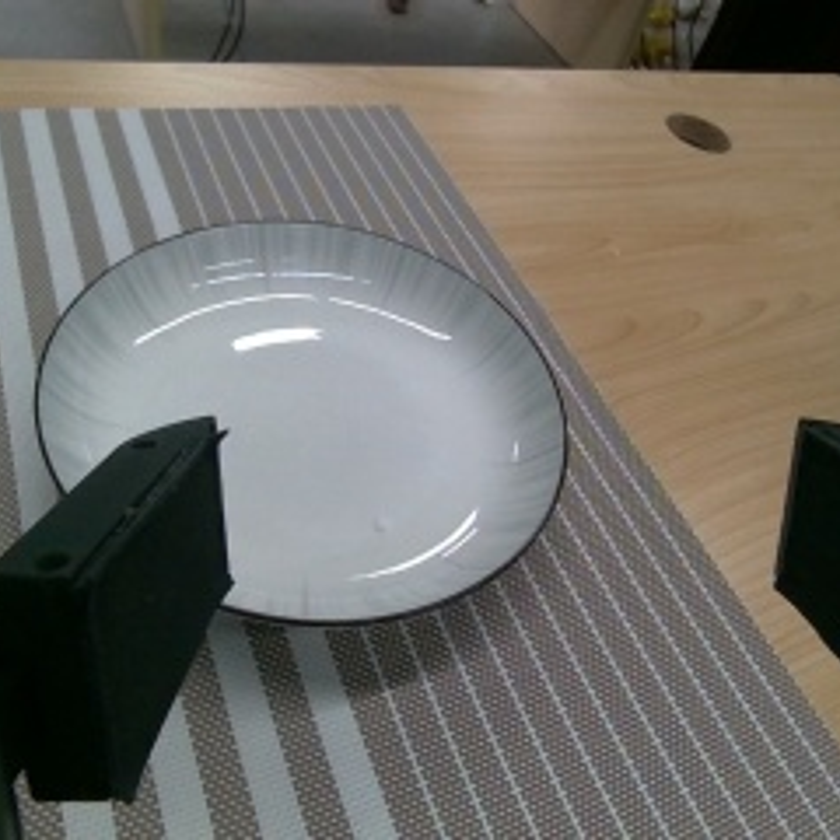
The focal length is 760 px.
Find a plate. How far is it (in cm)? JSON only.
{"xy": [292, 327], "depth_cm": 30.8}
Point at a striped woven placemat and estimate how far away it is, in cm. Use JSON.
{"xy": [575, 708], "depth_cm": 24.2}
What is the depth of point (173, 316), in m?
0.292
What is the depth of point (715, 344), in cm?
38.1
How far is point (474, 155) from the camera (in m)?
0.441
